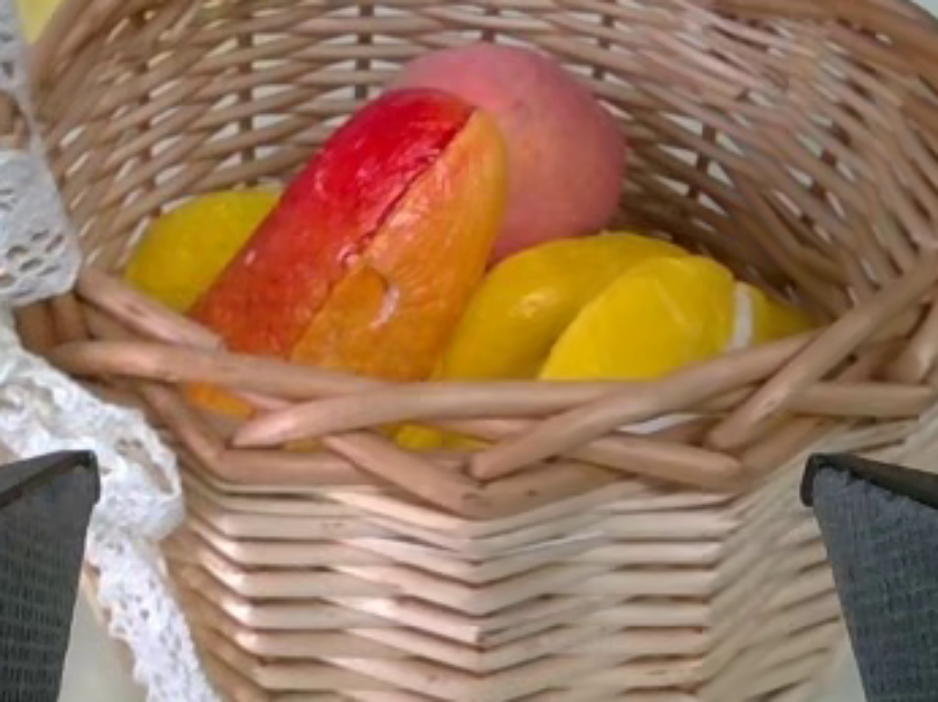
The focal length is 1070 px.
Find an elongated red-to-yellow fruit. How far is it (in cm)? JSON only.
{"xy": [359, 275], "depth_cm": 20.3}
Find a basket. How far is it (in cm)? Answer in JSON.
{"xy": [551, 613], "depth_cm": 16.5}
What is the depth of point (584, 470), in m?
0.143
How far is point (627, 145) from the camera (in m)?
0.293
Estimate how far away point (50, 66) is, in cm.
23.6
